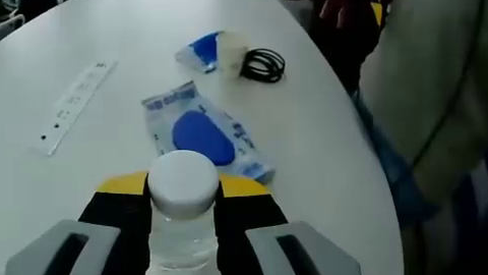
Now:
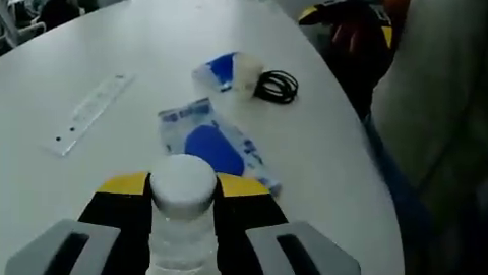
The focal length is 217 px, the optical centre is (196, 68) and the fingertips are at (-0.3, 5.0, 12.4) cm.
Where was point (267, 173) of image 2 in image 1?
[260, 158]
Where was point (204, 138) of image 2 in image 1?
[192, 124]
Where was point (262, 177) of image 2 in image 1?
[255, 162]
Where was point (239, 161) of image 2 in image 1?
[229, 146]
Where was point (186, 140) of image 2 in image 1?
[173, 127]
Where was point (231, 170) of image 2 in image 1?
[222, 158]
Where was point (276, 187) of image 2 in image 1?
[269, 172]
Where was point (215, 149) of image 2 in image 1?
[203, 135]
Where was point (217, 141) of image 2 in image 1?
[205, 126]
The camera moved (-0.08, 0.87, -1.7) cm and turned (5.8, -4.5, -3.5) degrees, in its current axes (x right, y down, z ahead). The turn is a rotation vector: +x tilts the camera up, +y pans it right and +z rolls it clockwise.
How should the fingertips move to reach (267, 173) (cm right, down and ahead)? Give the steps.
In image 1: (260, 158)
Lens distortion: too large to triangulate
Depth by eye ≈ 29.1 cm
Right of the camera ≈ 11.0 cm
Down from the camera ≈ 16.1 cm
From the fingertips = (right, down, depth) - fingertips = (11.0, 16.1, 29.1) - (-0.3, 5.0, 12.4) = (11.3, 11.1, 16.7) cm
Between the fingers? no
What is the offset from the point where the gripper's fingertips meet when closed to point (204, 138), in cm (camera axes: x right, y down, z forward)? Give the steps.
In image 1: (192, 124)
Lens distortion: too large to triangulate
Depth by eye ≈ 35.5 cm
Right of the camera ≈ 1.5 cm
Down from the camera ≈ 11.8 cm
From the fingertips = (right, down, depth) - fingertips = (1.5, 11.8, 35.5) - (-0.3, 5.0, 12.4) = (1.8, 6.8, 23.1) cm
Between the fingers? no
